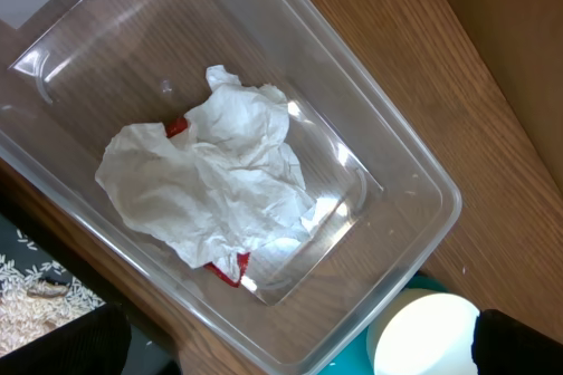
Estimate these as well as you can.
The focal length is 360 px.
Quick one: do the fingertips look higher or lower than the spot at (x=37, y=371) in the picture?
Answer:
higher
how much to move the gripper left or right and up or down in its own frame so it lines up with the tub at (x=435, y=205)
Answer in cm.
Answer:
9.9 to the right, 5.5 down
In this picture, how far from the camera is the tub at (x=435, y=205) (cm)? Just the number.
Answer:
27.3
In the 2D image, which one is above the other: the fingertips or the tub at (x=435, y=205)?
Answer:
the tub at (x=435, y=205)
